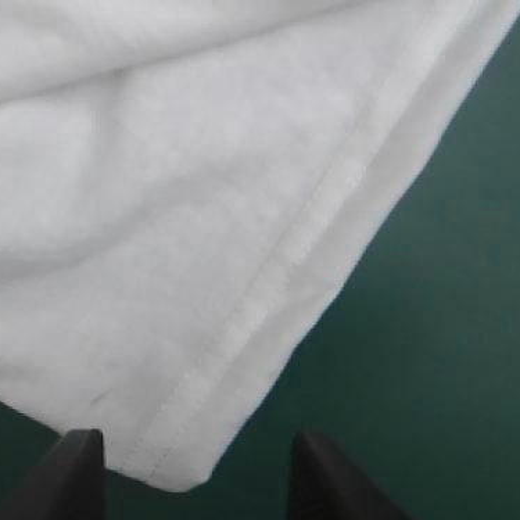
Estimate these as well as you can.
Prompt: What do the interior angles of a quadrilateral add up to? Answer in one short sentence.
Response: They add up to 360 degrees.

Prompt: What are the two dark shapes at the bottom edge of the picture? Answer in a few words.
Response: Probably the gripper's fingers

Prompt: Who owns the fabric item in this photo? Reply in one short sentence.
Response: I can't tell from the photo who owns it.

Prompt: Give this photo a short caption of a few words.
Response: White cloth on a dark green surface

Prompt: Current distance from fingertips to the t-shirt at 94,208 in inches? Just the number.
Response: 3.3

